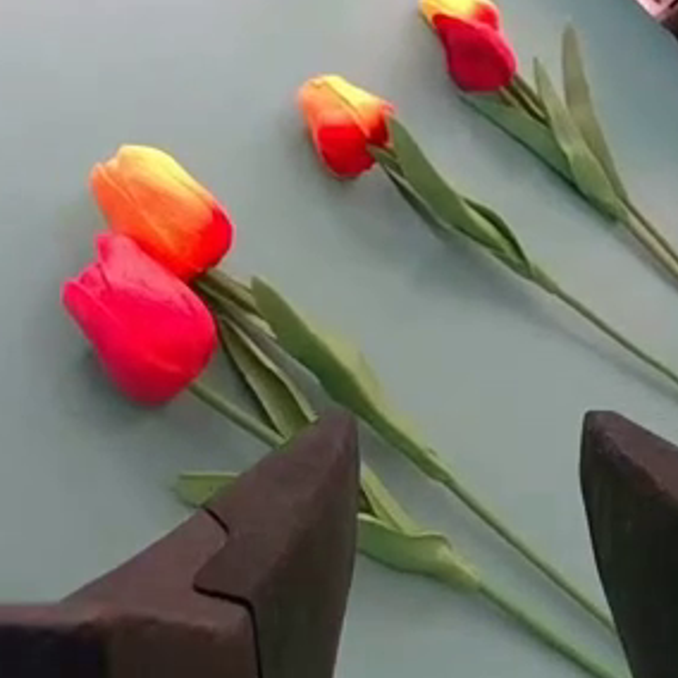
Question: How long is the red tulip near <142, 313> please?
1: 1.0 in 2: 1.7 in
Answer: 2

Question: Please, the length of the orange tulip near <161, 211>?
1: 3.4 in 2: 1.7 in
Answer: 2

Question: Between the orange tulip near <161, 211> and the stem near <516, 612>, which is at greater depth?
1: the orange tulip 2: the stem
Answer: 2

Question: Grasp planning: width of the red tulip near <142, 313>?
1: 1.2 in 2: 2.3 in
Answer: 1

